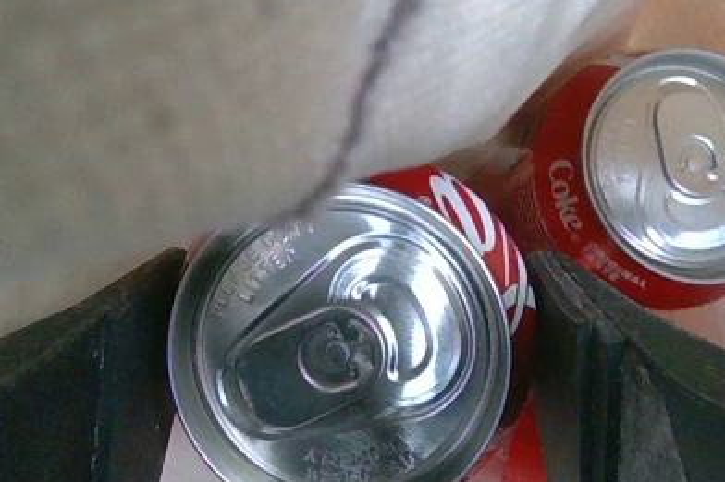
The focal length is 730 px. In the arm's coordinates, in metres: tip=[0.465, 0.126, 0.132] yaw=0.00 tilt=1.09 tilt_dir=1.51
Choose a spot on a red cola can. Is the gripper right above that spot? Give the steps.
Red cola can: pixel (343, 355)
Spot straight below the gripper: (361, 251)
Gap right in the image ≈ -0.006 m
Gap up in the image ≈ -0.019 m
Image right, in the arm's axes = (cos(yaw), sin(yaw)) = (cos(0.00), sin(0.00)) = (1.000, 0.000)
Image up, in the arm's axes = (-sin(yaw), cos(yaw)) = (0.000, 1.000)
Move = gap right × image right + gap up × image up = -0.006 × (1.000, 0.000) + (-0.019) × (0.000, 1.000) = (-0.006, -0.019) m
Goal = tip + move = (0.465, 0.126) + (-0.006, -0.019) = (0.459, 0.107) m
Distance to move = √((-0.006)² + (-0.019)²) = 0.01992 m
Lined up (within 0.02 m)? 0.01992 < 0.02, so yes
